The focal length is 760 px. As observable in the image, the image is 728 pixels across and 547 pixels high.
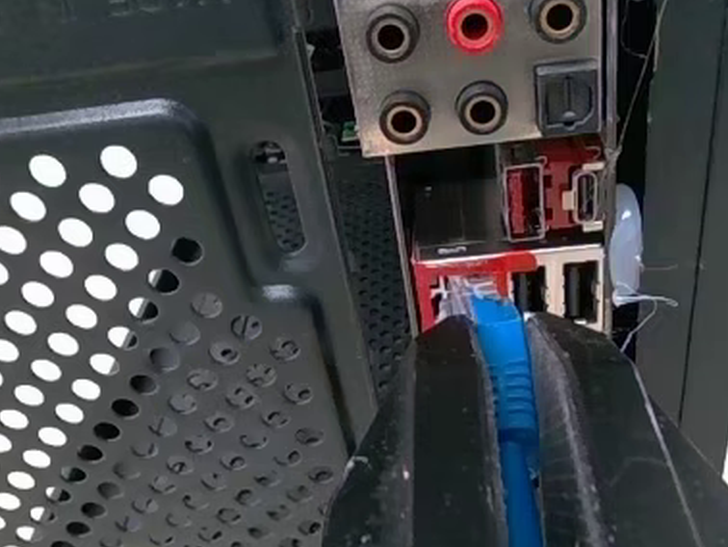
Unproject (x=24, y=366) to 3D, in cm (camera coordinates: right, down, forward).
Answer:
(-5.8, 1.6, 13.6)

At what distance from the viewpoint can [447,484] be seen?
63 millimetres

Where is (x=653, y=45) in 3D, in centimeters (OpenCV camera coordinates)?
(4.1, -3.3, 10.5)

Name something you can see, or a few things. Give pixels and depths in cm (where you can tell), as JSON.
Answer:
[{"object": "blue ethernet cable", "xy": [513, 465]}, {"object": "port", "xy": [472, 286], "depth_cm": 12.4}]

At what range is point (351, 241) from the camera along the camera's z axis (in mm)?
126

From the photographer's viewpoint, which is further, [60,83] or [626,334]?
[626,334]

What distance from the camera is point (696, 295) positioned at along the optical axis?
0.128m

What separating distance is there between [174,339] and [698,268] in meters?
0.090

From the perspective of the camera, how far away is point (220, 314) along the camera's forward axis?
0.129 meters

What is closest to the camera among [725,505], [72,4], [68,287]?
[725,505]

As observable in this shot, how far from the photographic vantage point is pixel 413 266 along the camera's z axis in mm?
124

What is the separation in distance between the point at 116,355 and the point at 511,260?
0.069 m

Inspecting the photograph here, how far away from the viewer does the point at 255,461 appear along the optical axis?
148mm

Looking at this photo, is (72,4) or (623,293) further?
(623,293)

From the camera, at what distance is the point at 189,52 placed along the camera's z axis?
10.6cm

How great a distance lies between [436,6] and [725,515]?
0.074 m

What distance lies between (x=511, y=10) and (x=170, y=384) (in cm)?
8.5

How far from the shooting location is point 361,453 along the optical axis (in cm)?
7.4
